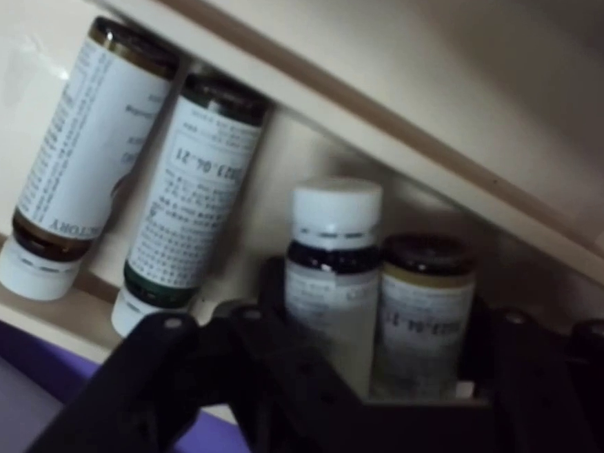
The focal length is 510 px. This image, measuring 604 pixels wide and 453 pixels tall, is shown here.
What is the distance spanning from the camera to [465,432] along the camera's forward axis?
0.091 m

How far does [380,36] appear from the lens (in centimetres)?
14.4

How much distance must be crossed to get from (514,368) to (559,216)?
0.084m

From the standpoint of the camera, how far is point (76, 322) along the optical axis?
0.145m

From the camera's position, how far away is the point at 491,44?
0.485 feet

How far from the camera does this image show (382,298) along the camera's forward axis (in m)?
0.135

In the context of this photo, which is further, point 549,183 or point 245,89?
point 549,183

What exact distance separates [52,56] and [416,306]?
121 mm

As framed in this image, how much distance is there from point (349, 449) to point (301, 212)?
0.065 meters

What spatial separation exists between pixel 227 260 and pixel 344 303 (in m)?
0.053

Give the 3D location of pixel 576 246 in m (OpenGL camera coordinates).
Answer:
(0.076, -0.006, -0.147)

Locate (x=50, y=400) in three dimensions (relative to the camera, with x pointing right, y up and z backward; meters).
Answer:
(-0.090, -0.062, -0.174)

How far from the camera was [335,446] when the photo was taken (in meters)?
0.075

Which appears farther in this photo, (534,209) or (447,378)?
(534,209)

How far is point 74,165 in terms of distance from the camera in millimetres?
130

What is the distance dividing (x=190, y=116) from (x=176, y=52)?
2.0cm

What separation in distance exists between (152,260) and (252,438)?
56 mm

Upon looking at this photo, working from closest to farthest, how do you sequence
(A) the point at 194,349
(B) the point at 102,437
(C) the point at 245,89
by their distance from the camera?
(B) the point at 102,437
(A) the point at 194,349
(C) the point at 245,89

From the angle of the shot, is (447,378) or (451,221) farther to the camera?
(451,221)

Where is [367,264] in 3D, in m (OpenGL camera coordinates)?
(0.016, -0.009, -0.127)

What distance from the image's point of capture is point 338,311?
0.125 metres

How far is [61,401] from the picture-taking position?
178 millimetres

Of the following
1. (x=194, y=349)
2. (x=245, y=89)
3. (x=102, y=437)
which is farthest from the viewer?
(x=245, y=89)
